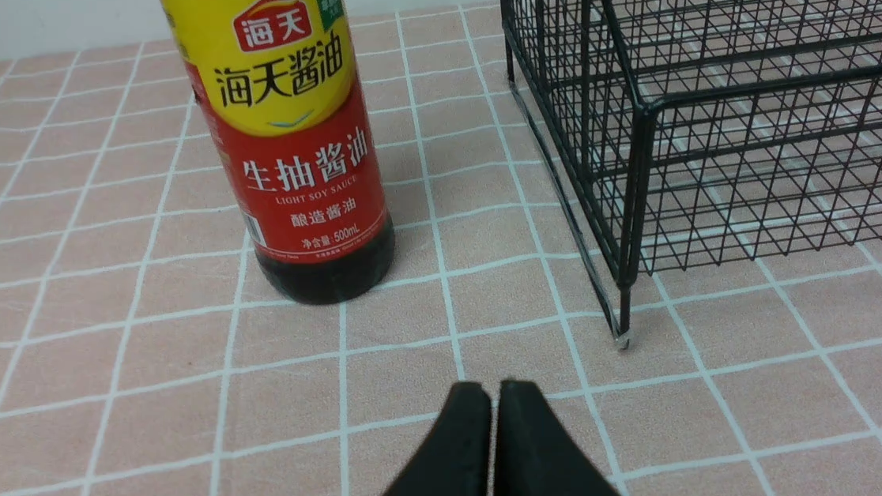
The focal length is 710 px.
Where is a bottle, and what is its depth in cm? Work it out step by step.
Position in the image: (295, 160)
Edge pixels: (214, 143), (362, 90)
Apparent size = √((362 − 214)² + (143 − 90)²) = 157 px
True size ≈ 6.6 cm
Depth = focal length × true size ÷ apparent size = 710 × 6.6 ÷ 157 = 29.8 cm
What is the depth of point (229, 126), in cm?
28.8
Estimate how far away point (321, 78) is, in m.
0.284
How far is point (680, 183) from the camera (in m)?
0.421
